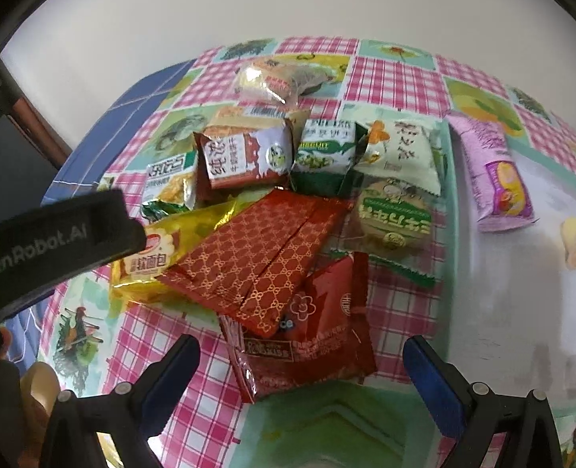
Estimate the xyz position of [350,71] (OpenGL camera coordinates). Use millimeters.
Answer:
(76, 212, -258)

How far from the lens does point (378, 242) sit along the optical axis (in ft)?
0.432

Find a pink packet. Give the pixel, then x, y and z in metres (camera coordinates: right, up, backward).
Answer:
[497, 178], at (0.144, 0.045, -0.121)

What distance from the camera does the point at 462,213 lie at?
14.9cm

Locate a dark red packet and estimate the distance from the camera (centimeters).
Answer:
[314,334], 9.3 centimeters

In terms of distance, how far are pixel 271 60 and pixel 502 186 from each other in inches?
9.60

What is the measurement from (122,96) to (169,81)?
0.693 ft

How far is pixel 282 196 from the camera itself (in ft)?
0.539

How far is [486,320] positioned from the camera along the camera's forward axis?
0.111 meters

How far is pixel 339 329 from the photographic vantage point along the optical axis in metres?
0.096

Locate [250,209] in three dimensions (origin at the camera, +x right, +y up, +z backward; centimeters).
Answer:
(-2.2, 1.5, -14.6)

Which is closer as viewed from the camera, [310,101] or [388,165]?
[388,165]

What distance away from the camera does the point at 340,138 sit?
170 mm

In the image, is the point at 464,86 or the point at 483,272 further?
the point at 464,86

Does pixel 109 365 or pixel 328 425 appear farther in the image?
pixel 109 365

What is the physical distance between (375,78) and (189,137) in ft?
0.760

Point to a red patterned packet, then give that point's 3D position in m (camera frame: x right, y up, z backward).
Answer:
(263, 251), at (-0.012, -0.008, -0.114)

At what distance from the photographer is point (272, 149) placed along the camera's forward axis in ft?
0.549

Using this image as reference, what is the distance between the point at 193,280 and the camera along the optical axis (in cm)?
9.8

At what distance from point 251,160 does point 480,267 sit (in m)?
0.178

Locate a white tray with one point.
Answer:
(533, 301)
